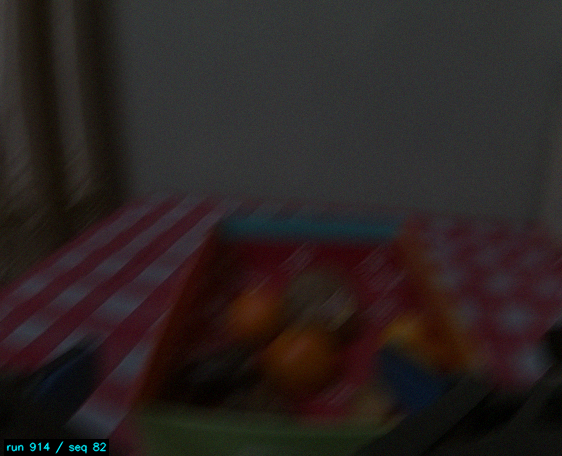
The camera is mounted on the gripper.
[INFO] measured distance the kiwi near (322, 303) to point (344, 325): 2.1 centimeters
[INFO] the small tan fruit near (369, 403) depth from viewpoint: 20.7 centimeters
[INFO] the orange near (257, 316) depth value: 26.7 centimeters
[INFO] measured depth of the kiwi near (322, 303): 26.3 centimeters
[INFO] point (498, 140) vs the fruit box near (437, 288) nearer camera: the fruit box near (437, 288)
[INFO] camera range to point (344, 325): 26.4 centimeters
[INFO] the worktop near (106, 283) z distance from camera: 35.3 centimeters
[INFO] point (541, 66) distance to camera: 46.1 centimeters
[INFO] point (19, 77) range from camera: 48.2 centimeters
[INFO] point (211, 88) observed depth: 58.1 centimeters
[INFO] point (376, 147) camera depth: 55.9 centimeters
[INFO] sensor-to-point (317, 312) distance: 26.1 centimeters
